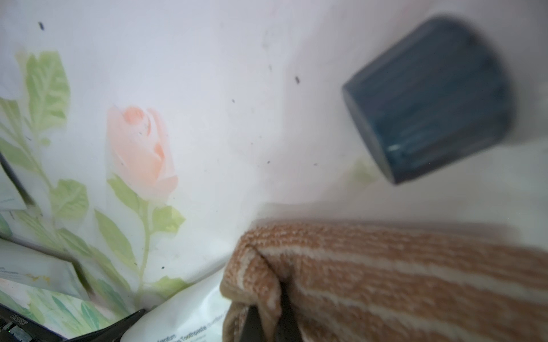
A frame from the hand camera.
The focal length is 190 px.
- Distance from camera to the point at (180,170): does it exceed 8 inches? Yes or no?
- No.
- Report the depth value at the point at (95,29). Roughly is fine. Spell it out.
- Three inches.
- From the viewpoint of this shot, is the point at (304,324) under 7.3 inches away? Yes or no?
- Yes.
